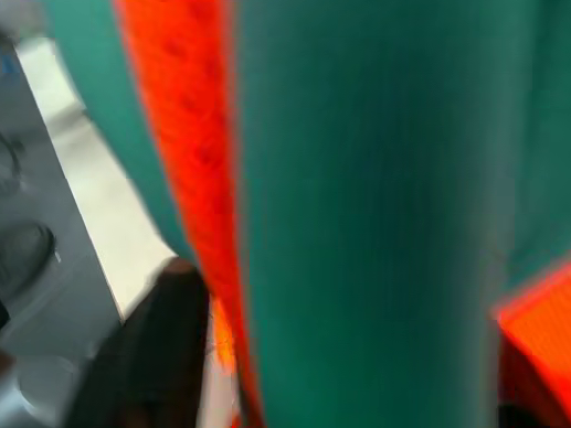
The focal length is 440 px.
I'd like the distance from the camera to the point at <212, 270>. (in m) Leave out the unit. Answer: 0.069
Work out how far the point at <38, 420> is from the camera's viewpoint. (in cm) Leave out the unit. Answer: 35.5
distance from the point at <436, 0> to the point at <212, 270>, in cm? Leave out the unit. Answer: 4.8
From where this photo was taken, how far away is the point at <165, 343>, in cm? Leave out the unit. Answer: 6.5
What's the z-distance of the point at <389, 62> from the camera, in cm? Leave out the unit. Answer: 5.4
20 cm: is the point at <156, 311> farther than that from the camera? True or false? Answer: false
